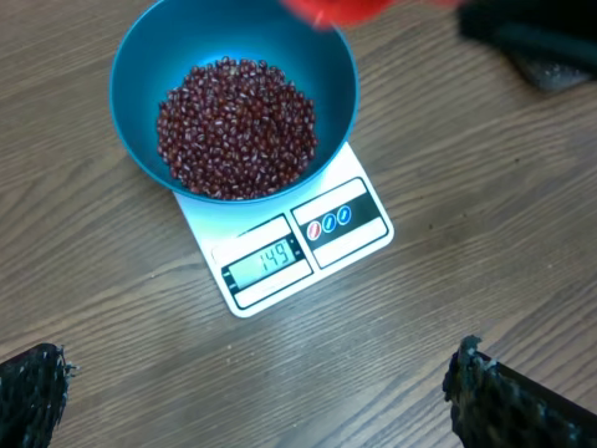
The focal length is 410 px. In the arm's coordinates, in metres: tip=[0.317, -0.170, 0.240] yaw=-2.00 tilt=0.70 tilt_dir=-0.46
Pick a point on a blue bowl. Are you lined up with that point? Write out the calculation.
Blue bowl: pixel (188, 31)
Going straight down, the gripper lands at: (252, 338)
Gap right in the image ~ -0.056 m
Gap up in the image ~ 0.232 m
Image right, in the arm's axes = (cos(yaw), sin(yaw)) = (cos(-2.00), sin(-2.00)) = (-0.416, -0.909)
Image up, in the arm's axes = (-sin(yaw), cos(yaw)) = (0.909, -0.416)
Move = gap right * image right + gap up * image up = -0.056 * (-0.416, -0.909) + 0.232 * (0.909, -0.416) = (0.234, -0.046) m
New position = tip + move = (0.317, -0.170) + (0.234, -0.046) = (0.551, -0.216) m
Distance to move = sqrt(0.234**2 + (-0.046)**2) = 0.238 m
Lined up (within 0.02 m)? 0.238 >= 0.02, so no
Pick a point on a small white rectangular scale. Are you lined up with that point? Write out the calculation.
Small white rectangular scale: pixel (279, 242)
Going straight down, the gripper lands at: (252, 338)
Gap right in the image ~ 0.021 m
Gap up in the image ~ 0.078 m
Image right, in the arm's axes = (cos(yaw), sin(yaw)) = (cos(-2.00), sin(-2.00)) = (-0.416, -0.909)
Image up, in the arm's axes = (-sin(yaw), cos(yaw)) = (0.909, -0.416)
Move = gap right * image right + gap up * image up = 0.021 * (-0.416, -0.909) + 0.078 * (0.909, -0.416) = (0.062, -0.052) m
New position = tip + move = (0.317, -0.170) + (0.062, -0.052) = (0.379, -0.222) m
Distance to move = sqrt(0.062**2 + (-0.052)**2) = 0.081 m
Lined up (within 0.02 m)? 0.081 >= 0.02, so no
